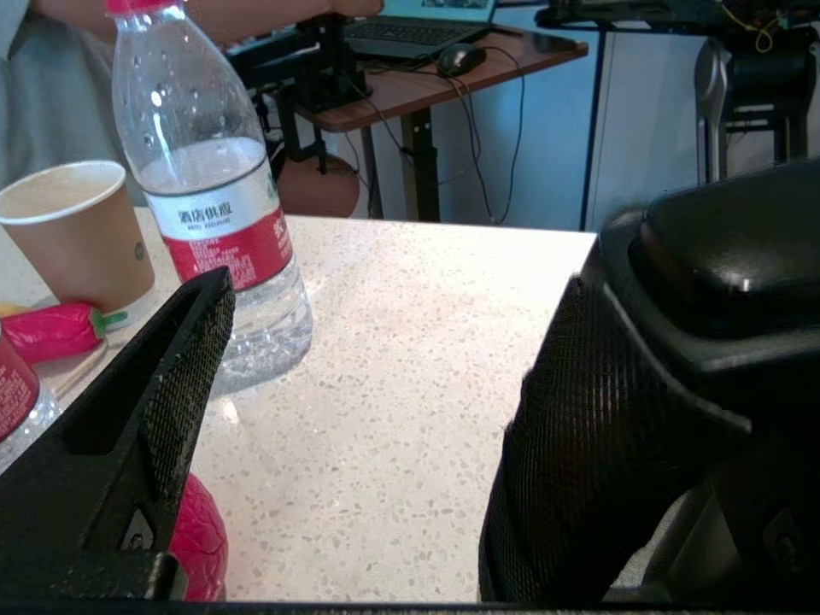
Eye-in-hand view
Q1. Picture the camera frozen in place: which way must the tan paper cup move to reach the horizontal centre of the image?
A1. right

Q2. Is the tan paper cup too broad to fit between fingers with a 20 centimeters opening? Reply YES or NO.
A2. NO

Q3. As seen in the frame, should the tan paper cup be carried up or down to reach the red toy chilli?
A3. down

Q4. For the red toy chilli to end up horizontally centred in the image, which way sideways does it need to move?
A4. right

